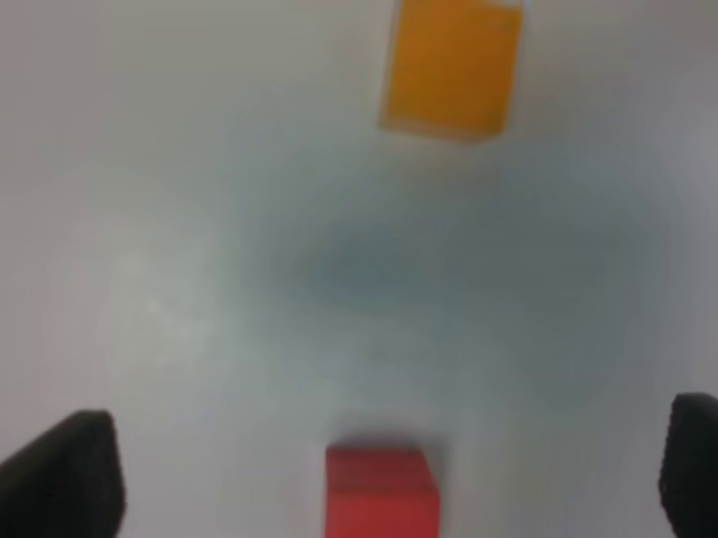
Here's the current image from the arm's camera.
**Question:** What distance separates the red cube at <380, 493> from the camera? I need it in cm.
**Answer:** 23.5 cm

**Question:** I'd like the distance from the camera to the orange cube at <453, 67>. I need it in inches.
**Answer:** 8.8 in

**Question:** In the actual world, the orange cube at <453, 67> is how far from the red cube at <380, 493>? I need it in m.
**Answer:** 0.145 m

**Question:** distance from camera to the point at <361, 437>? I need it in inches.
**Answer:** 10.6 in

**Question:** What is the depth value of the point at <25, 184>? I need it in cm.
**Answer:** 25.3 cm

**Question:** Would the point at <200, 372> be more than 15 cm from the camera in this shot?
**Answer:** yep

